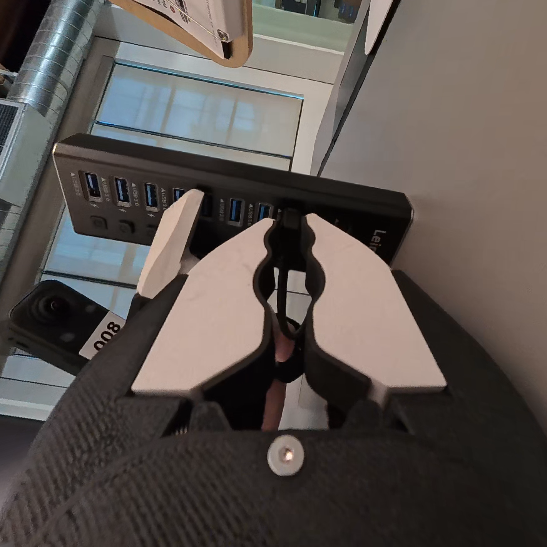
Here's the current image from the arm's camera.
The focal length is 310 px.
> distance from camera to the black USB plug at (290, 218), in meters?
0.134 m
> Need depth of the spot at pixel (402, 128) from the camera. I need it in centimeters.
17.0 cm
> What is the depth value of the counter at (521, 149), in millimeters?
79 mm
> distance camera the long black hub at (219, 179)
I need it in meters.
0.138 m
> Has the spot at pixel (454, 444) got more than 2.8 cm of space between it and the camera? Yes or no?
yes
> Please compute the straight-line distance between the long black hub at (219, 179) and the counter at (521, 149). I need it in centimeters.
11.1 cm
